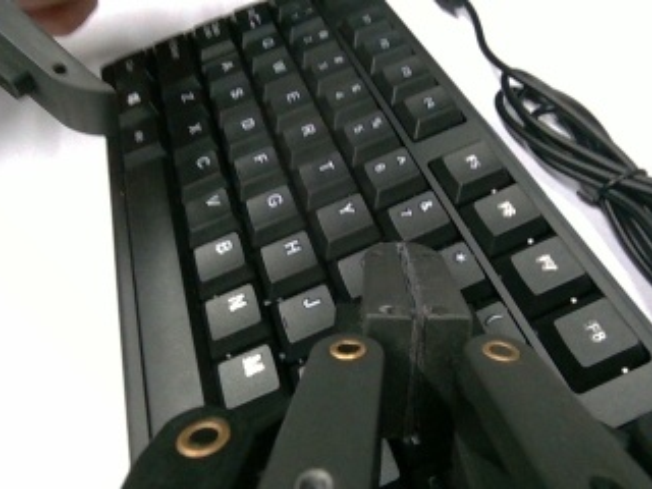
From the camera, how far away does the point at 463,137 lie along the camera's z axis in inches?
5.46

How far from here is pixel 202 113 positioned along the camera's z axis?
171 mm

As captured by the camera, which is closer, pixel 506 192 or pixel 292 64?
pixel 506 192

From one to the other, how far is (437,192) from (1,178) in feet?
0.63

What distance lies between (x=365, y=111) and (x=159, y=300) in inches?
3.55

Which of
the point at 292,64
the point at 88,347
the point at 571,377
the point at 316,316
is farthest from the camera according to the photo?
the point at 292,64

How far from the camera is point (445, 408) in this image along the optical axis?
7.4 cm

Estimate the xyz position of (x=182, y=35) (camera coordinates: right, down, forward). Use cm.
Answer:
(-6.4, -9.4, 20.3)

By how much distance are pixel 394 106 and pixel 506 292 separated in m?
0.08

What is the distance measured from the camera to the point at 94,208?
18.1cm

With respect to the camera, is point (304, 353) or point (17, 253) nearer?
point (304, 353)

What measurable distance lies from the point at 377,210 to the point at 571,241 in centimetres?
5.3

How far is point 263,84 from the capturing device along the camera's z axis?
17.1 cm

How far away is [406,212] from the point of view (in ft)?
0.41

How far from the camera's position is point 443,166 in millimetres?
131

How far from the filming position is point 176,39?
0.20 m

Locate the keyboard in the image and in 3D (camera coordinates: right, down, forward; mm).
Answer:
[259, 184], at (-21, -19, 145)

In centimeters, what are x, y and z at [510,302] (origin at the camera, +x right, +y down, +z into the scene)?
(4.6, 1.5, 10.8)
